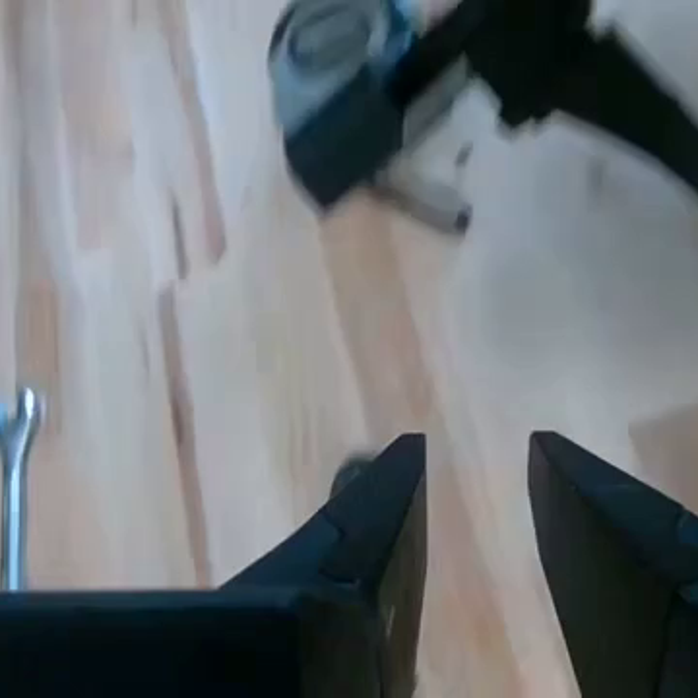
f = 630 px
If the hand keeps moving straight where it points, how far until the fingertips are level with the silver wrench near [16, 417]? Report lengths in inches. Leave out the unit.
6.9

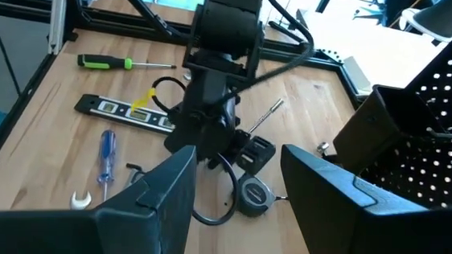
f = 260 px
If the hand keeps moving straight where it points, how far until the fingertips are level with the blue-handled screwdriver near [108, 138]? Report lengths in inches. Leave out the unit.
11.6

